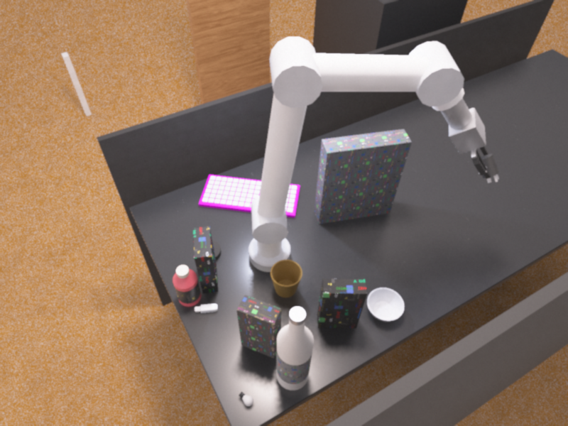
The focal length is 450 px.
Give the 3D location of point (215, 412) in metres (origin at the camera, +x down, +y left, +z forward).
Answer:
(0.781, 0.268, 1.740)

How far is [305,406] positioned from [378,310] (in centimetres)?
80.3

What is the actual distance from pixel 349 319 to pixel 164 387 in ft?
3.458

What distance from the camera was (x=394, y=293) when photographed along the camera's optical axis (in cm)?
116.4

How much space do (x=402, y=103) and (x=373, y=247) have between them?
2.851ft

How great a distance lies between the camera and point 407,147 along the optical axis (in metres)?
1.175

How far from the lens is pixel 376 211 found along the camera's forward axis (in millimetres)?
1362

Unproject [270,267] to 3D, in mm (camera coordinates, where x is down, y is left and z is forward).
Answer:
(148, 38, 1216)

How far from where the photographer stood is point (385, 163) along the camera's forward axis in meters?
1.206

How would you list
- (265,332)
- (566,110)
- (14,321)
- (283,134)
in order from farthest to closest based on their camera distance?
(14,321), (566,110), (265,332), (283,134)

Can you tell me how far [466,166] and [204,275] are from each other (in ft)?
3.191

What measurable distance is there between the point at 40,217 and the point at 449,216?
204.9 centimetres

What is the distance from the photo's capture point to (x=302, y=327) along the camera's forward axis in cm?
84.4

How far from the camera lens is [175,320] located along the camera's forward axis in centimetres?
198.9

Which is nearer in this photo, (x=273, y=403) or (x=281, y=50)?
(x=281, y=50)

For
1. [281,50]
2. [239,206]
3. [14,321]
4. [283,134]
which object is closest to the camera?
[281,50]

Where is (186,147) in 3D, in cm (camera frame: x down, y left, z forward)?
(-21.6, 32.1, 146.6)

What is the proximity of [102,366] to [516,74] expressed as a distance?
2130mm

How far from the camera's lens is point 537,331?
2.710 feet

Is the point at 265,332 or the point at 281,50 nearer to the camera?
the point at 281,50

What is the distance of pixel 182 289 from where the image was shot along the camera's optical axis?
109.9 cm

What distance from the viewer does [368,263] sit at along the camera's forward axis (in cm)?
126.1
